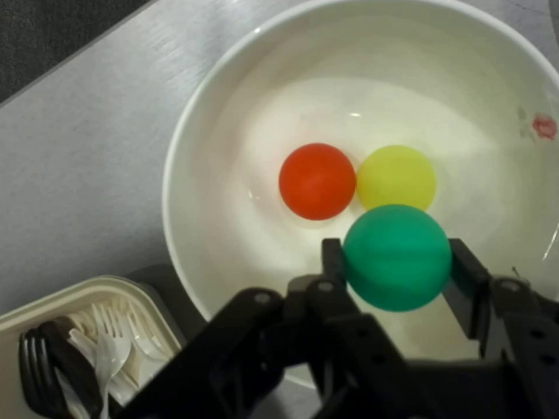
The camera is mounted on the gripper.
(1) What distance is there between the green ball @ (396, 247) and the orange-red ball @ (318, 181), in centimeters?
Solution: 7.1
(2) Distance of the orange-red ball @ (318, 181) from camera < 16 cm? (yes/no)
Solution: No
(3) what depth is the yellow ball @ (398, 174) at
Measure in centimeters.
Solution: 20.5
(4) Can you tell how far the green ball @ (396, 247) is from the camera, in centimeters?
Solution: 14.8
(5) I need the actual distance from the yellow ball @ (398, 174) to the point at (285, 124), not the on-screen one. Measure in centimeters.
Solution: 6.6
